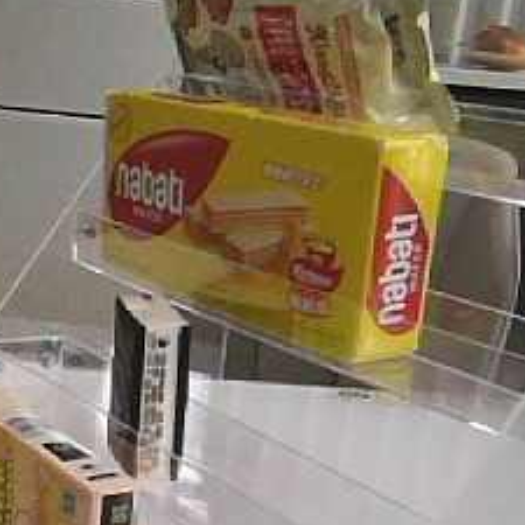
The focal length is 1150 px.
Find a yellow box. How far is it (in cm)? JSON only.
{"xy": [283, 220], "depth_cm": 48.6}
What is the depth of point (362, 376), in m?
0.468
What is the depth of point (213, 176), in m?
0.521
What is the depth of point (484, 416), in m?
0.427
